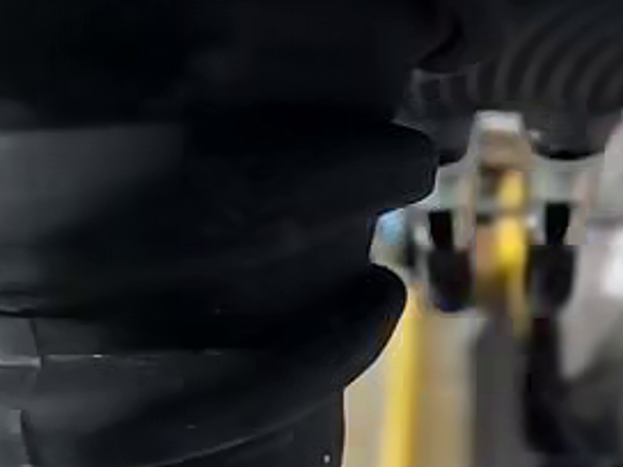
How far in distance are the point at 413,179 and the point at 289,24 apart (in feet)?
0.061

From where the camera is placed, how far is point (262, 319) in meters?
0.063

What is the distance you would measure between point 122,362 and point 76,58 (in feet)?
0.076

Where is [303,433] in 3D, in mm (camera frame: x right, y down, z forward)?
(-1, 20, 69)

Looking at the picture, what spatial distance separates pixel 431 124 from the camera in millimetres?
103

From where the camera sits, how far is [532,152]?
0.141 m

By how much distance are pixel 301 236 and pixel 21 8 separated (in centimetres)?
2.4

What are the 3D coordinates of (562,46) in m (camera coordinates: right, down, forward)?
(0.029, -0.022, 0.083)

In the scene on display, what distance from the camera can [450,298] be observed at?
0.154 m

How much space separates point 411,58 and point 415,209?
7.3 cm

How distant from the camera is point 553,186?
14.7 centimetres

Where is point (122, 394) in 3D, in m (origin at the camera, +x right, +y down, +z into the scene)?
(-0.015, 0.013, 0.059)

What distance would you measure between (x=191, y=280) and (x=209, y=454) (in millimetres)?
16

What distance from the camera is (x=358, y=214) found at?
6.5 cm

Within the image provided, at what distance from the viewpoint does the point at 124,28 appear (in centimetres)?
5.4

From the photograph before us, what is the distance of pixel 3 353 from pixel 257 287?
0.021 metres

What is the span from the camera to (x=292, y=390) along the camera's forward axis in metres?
0.063

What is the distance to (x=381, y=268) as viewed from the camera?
0.246ft
